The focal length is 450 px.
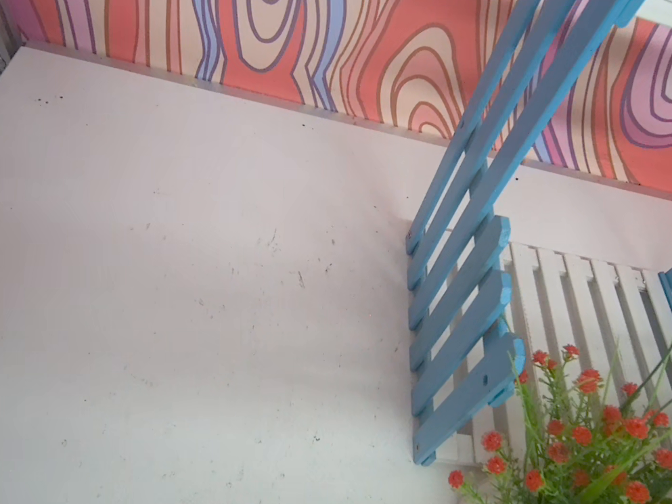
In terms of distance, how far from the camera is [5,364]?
317 millimetres

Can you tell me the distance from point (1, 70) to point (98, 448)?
0.406 meters

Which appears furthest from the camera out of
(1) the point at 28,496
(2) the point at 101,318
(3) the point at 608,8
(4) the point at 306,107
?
(4) the point at 306,107

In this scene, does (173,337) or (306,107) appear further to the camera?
(306,107)

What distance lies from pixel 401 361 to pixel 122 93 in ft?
1.240

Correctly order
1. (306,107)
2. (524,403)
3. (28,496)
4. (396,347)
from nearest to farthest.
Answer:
(524,403) < (28,496) < (396,347) < (306,107)

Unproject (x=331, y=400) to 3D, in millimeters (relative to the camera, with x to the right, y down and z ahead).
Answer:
(-3, 111, 349)

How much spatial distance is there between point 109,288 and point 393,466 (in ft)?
0.843

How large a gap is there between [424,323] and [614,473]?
0.177 metres

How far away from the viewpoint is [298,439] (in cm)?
32.7

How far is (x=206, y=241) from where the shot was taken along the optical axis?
1.341 feet

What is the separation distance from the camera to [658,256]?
521 millimetres

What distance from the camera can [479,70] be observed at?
0.531 metres

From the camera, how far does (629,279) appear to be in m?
0.483

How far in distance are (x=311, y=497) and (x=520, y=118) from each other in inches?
10.41

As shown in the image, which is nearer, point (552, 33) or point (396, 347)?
point (552, 33)

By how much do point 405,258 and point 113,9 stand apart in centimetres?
38.3

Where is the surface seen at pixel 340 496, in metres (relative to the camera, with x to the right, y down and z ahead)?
(0.004, 0.165, 0.310)

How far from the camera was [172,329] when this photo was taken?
35.6 centimetres

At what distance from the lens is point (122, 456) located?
11.73 inches

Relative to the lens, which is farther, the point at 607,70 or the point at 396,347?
the point at 607,70

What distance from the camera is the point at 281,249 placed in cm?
42.1

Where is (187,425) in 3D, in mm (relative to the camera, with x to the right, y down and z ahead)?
(-105, 117, 318)
